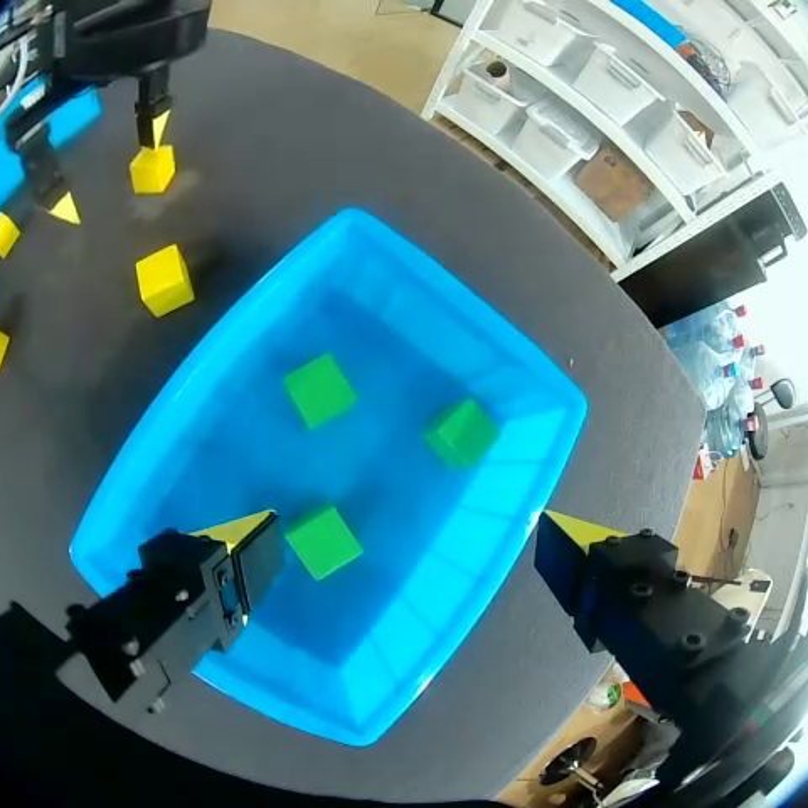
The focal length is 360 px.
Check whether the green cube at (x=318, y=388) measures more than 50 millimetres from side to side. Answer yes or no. no
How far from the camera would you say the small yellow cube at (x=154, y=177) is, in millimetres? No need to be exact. Maybe 175 millimetres.
